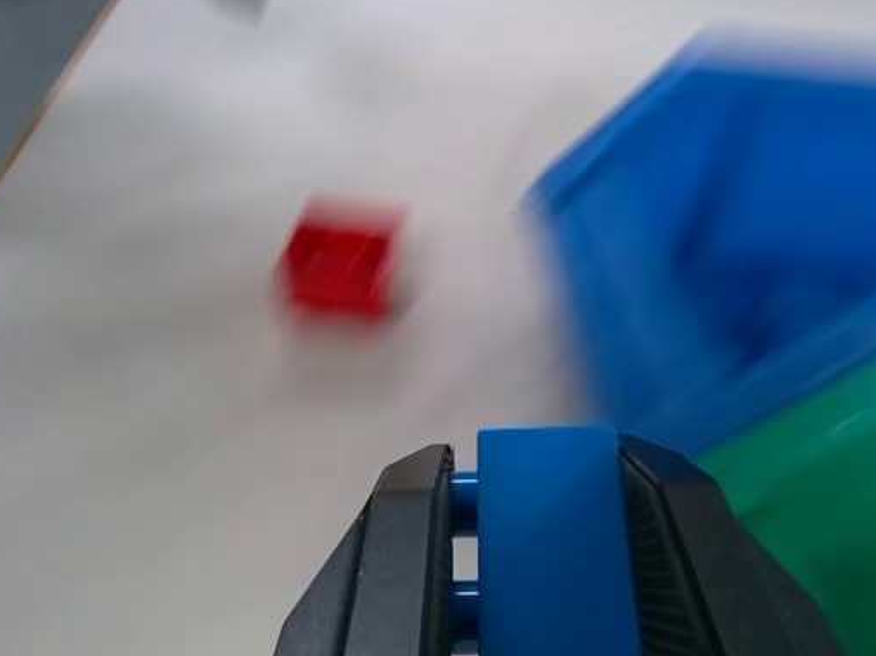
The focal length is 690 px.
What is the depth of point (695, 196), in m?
0.220
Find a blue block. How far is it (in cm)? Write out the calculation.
Position in the image: (556, 582)
Opposite edges: (479, 559), (628, 555)
Span in pixels = √((628 - 479)² + (559 - 555)²) = 149 px
Real span ≈ 1.8 cm
Distance from the camera = focal length × real span / span in pixels = 690 × 1.8 / 149 = 8.3 cm
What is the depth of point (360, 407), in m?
0.205
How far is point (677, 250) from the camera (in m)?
0.233
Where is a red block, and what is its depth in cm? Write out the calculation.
Position in the image: (336, 262)
Opposite edges: (283, 255), (393, 268)
Span in pixels = √((393 - 283)² + (268 - 255)²) = 111 px
Real span ≈ 3.4 cm
Distance from the camera = focal length × real span / span in pixels = 690 × 3.4 / 111 = 21.1 cm
